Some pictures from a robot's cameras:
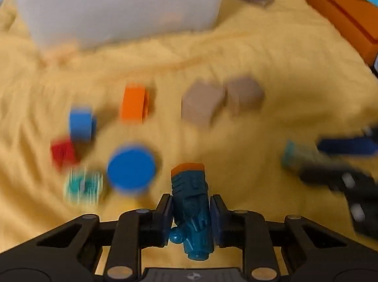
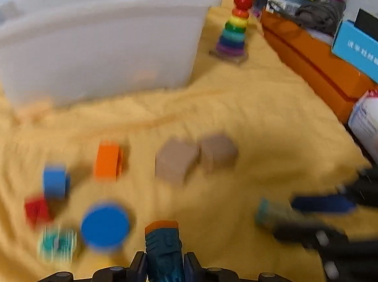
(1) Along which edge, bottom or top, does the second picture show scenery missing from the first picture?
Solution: Top
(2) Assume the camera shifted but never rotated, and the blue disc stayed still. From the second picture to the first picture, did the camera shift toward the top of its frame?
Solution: No
